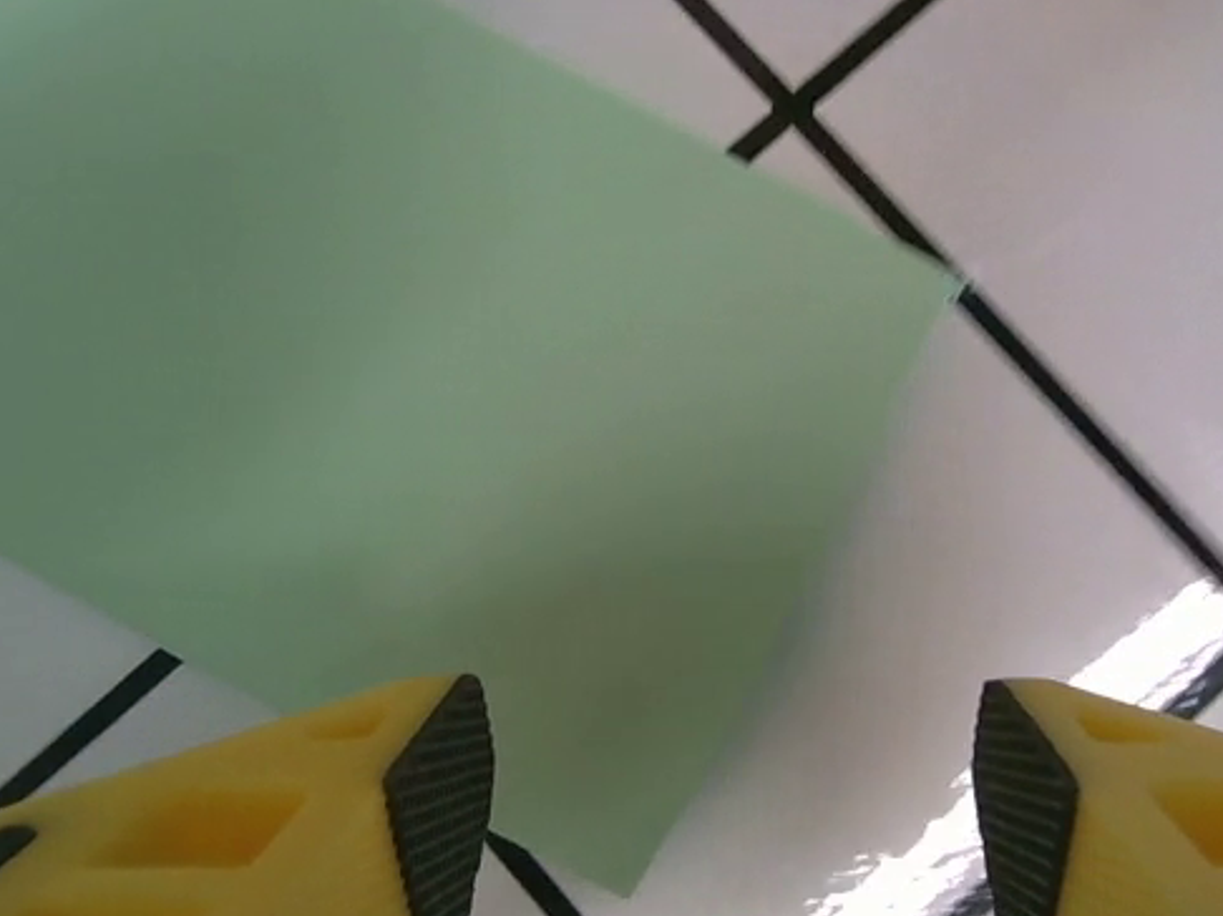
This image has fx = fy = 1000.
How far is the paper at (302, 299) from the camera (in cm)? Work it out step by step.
Physical span ~ 10.0 cm
Endpoints: (131, 625), (453, 13)
Span in pixels = sqrt((453 - 131)**2 + (625 - 13)**2) = 692 px
Depth = focal length * physical span / span in pixels = 1000 * 10.0 / 692 = 14.5 cm
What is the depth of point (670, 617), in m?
0.140
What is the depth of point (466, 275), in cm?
14.5
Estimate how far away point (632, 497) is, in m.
0.141
